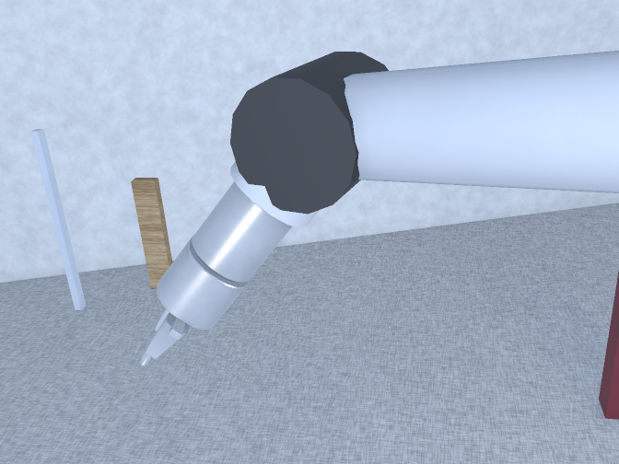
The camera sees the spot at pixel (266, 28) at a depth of 2.77m.
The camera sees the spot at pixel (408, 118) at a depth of 0.39m.
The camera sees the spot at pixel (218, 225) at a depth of 0.50m.
